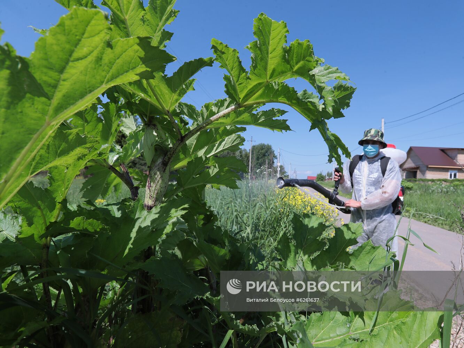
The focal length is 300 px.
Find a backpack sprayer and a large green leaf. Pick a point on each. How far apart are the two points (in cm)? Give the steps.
Backpack sprayer: pixel (317, 188), depth ≈ 269.1 cm
Large green leaf: pixel (281, 70), depth ≈ 118.5 cm
Gap across the image ≈ 78.8 cm
Depth gap = 269.1 - 118.5 = 150.6 cm
Total distance = sqrt(gap across the image^2 + depth gap^2) = sqrt(78.8^2 + 150.6^2) = 170.0 cm
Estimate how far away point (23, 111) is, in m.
0.920
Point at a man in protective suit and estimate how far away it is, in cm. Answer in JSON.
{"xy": [371, 189], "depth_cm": 335.1}
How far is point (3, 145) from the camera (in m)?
0.923
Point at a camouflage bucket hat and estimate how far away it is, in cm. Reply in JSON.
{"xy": [373, 136], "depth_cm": 340.4}
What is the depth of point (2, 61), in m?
0.871
